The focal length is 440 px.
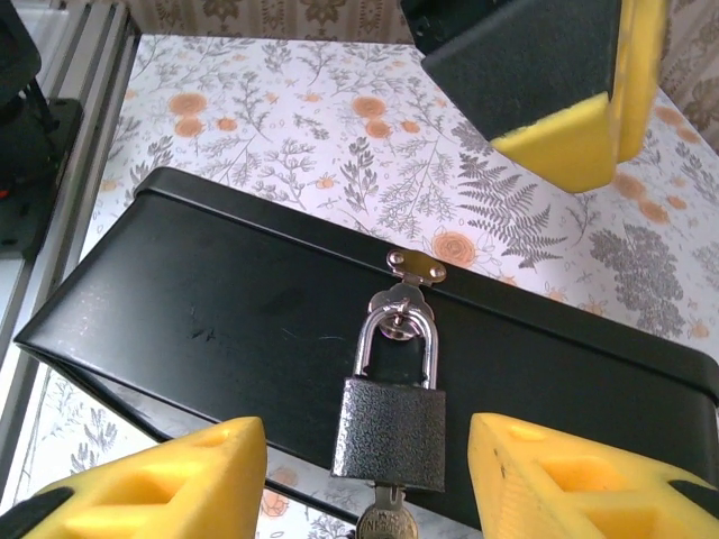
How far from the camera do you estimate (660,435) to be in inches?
5.63

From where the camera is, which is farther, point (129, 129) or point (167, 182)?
point (129, 129)

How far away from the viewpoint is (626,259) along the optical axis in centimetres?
42.5

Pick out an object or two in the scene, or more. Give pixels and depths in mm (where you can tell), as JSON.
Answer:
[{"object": "black box", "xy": [214, 302], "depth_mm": 150}, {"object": "key", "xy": [389, 524]}, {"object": "dark grey textured padlock", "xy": [390, 432], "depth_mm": 118}]

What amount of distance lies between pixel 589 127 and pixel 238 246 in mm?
121

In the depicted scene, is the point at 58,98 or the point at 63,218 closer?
the point at 63,218

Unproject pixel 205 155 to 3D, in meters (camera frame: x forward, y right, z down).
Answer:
(0.440, -0.159, -0.114)

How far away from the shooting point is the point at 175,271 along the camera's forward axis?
155 mm

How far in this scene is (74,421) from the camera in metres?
0.287

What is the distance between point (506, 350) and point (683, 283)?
0.367 m

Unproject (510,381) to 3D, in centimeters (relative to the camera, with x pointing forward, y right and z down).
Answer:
(14.8, 5.0, 3.8)

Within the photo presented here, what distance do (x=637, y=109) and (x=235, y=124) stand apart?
0.402 m

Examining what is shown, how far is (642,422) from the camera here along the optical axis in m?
0.145

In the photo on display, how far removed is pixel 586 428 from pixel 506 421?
0.077 m

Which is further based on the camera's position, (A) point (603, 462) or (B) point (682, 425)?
(B) point (682, 425)

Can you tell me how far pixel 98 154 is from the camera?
0.426 metres

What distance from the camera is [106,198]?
395 mm

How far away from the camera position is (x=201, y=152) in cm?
44.2
